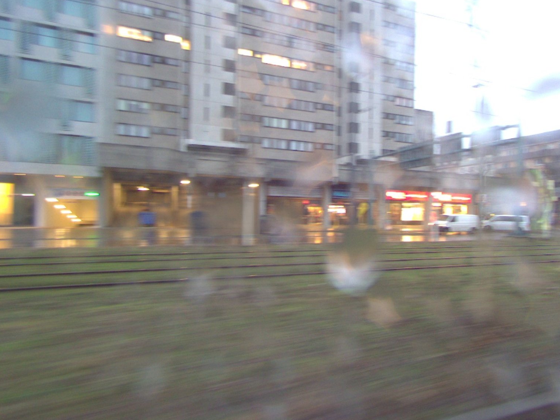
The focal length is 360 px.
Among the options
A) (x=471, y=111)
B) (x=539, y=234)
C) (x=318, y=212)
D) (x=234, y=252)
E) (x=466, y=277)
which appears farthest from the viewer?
(x=318, y=212)

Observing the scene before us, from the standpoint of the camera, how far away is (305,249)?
12.2 m

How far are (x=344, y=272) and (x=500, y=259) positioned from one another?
5.38 m

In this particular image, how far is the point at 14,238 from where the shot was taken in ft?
43.5

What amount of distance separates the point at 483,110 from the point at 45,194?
119ft

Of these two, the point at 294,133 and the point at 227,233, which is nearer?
the point at 227,233

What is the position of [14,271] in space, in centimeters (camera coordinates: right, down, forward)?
(-514, 114, 727)

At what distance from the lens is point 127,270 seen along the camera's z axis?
25.3ft

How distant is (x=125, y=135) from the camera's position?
43150 millimetres

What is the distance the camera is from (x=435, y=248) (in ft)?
43.4

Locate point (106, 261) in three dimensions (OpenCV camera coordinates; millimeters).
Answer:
(-4164, 1189, 8924)

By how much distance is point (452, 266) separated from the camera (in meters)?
8.75

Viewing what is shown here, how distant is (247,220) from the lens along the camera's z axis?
588 inches

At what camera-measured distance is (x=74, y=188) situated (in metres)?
33.1

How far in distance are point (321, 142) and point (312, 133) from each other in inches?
71.5

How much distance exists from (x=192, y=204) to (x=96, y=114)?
41.8 feet

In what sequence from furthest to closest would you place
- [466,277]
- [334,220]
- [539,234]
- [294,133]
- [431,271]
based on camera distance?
[294,133] → [334,220] → [539,234] → [431,271] → [466,277]

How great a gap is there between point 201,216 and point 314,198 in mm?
20648

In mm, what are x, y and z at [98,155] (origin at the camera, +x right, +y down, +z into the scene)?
(-14082, -4102, 28921)

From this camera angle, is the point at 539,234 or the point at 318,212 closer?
the point at 539,234

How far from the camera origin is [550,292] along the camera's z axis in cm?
629

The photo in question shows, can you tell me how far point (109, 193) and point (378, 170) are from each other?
2908 centimetres
